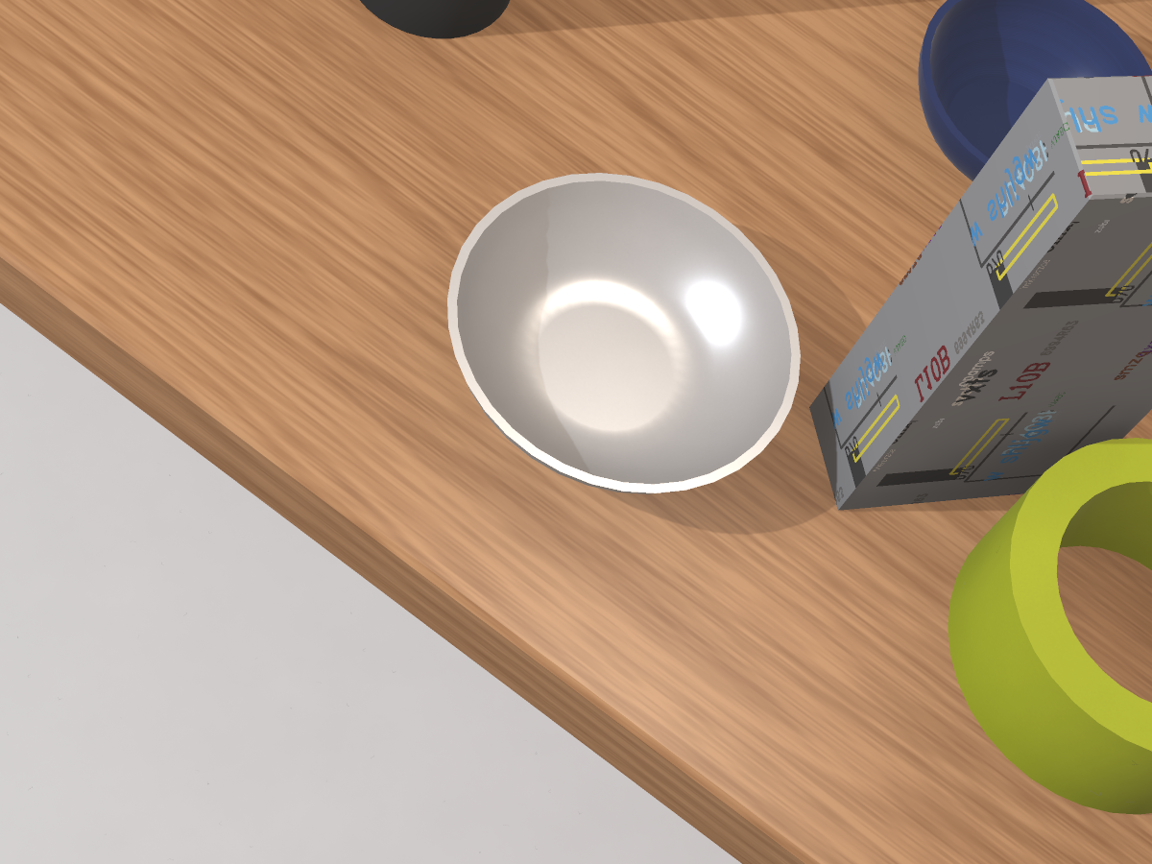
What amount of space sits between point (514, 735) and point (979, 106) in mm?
860

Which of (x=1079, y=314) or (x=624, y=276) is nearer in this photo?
(x=1079, y=314)

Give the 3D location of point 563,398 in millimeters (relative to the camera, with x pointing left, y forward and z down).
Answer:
(4, 770, -10)

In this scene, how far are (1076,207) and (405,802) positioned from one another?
1.048 meters

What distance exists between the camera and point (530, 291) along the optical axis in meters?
0.782

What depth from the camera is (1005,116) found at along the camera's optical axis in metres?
0.870

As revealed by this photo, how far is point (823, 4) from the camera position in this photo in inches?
34.56

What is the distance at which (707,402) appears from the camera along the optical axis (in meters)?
0.780

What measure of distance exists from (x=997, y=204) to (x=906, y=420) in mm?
87

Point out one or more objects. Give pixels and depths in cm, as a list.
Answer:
- box (1010, 316): 67.6 cm

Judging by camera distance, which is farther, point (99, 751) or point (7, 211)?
point (99, 751)

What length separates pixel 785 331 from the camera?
2.538ft

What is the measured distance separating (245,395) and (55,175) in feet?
0.308

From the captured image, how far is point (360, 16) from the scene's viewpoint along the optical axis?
0.823 metres

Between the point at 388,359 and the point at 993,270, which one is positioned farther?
the point at 388,359

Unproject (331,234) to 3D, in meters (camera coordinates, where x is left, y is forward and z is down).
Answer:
(0.078, 0.780, -0.063)

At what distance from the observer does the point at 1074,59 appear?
2.868 feet

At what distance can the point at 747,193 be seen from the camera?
2.724 feet
